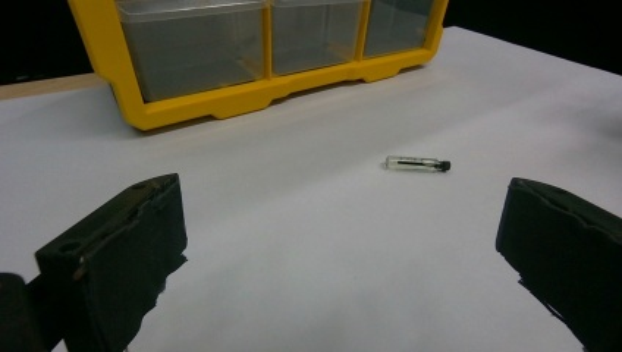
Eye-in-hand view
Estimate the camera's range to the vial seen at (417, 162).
Around 0.259 m.
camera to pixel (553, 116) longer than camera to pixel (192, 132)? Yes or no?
Yes.
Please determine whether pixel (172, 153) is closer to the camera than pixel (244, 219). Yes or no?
No.
